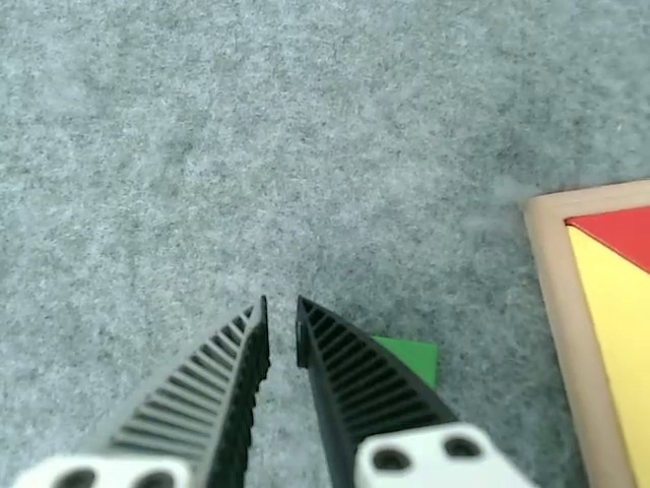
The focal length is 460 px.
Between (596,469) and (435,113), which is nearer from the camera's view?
(596,469)

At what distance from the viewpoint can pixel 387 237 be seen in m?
0.175

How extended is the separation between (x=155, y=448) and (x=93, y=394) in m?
0.112

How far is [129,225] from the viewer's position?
0.185 meters

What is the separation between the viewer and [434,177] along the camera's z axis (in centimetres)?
18.0

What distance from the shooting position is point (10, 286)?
0.182 m

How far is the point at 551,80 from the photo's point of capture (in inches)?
7.32

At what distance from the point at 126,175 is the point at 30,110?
0.058 metres

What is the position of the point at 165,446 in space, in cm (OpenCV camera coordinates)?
(-2.7, 3.3, 7.7)

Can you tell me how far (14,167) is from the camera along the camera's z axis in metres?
0.195

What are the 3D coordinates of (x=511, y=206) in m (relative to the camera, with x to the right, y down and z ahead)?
(0.071, -0.015, 0.174)

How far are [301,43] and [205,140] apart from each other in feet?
0.197

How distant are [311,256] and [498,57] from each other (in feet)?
0.373

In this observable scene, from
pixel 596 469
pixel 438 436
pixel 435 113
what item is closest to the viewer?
pixel 438 436

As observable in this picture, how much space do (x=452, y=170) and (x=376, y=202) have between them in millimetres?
33

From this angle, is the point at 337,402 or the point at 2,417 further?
the point at 2,417

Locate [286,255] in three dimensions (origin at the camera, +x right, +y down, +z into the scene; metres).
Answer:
(-0.014, 0.004, 0.176)

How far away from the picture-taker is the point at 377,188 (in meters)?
0.180

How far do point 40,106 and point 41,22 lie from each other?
0.045 meters

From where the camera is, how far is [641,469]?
13.9cm

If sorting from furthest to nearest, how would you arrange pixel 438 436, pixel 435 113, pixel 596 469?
pixel 435 113 > pixel 596 469 > pixel 438 436

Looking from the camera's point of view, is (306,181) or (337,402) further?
(306,181)

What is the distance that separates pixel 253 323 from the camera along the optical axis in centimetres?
11.4
